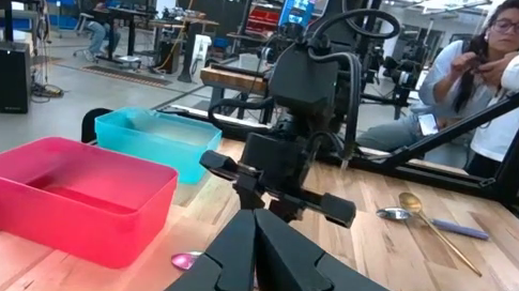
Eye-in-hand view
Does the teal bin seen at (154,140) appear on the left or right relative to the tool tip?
left

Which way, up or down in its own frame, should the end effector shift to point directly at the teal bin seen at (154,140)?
down

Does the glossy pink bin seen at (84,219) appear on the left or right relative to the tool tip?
left

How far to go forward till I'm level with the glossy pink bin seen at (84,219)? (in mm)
approx. 187 millimeters

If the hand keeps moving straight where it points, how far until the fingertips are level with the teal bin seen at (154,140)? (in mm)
approx. 410 millimeters

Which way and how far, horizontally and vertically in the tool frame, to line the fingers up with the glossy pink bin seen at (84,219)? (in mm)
left 141 millimeters, then down 101 millimeters

